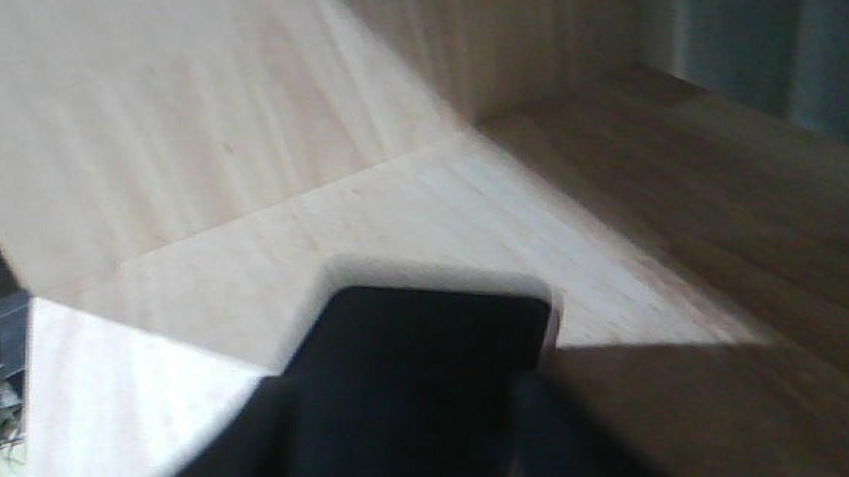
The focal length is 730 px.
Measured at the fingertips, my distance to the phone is 8.9 cm.
